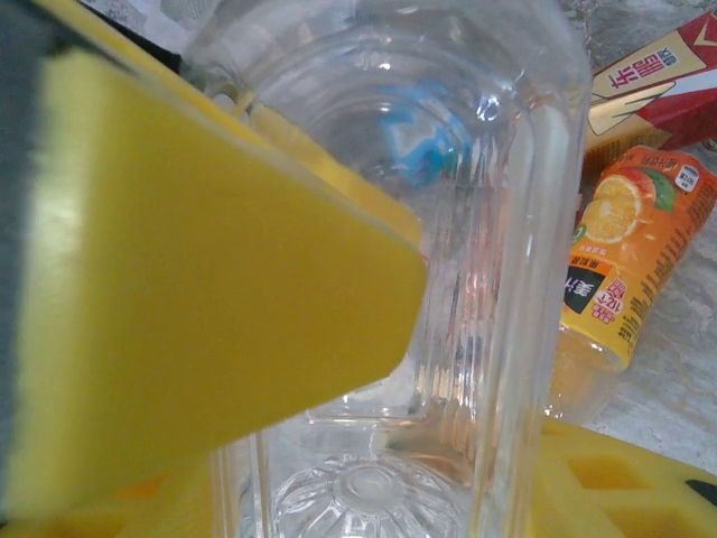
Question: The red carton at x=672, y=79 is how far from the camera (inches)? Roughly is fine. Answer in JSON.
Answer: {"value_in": 10}

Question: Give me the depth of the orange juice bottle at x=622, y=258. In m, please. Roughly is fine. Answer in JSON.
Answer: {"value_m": 0.24}

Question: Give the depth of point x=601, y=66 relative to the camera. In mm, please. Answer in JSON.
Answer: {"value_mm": 360}

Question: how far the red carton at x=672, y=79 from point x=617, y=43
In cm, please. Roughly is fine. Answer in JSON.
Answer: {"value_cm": 13}

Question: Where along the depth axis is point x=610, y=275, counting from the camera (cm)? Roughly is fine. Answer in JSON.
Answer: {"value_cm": 24}

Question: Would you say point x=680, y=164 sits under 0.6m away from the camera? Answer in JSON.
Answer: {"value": true}

